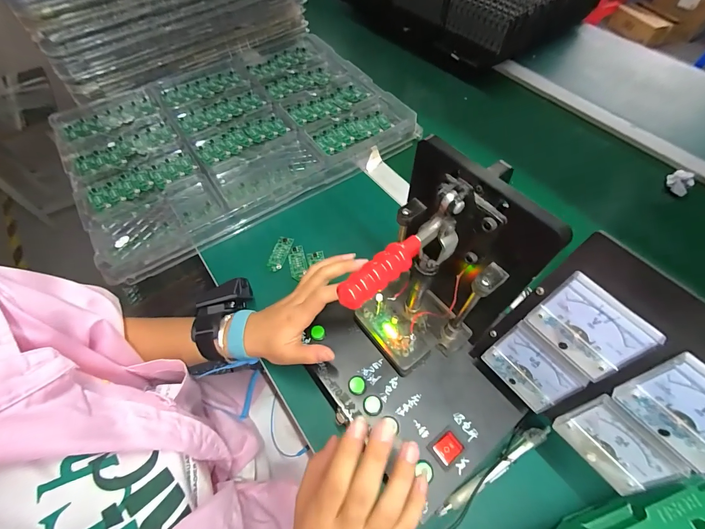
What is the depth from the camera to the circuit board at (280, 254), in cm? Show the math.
Edges: (287, 237), (271, 271)
Real span across the view ≈ 5.5 cm
Apparent span = √((287 − 271)² + (271 − 237)²) = 38 px
Focal length ≈ 320 px
Distance from the camera = focal length × real span / apparent span = 320 × 5.5 / 38 = 46.3 cm
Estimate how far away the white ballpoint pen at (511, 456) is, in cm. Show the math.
Edges: (437, 514), (547, 426)
Real span across the view ≈ 14.3 cm
Apparent span = √((547 − 437)² + (514 − 426)²) = 141 px
Distance from the camera = focal length × real span / apparent span = 320 × 14.3 / 141 = 32.5 cm
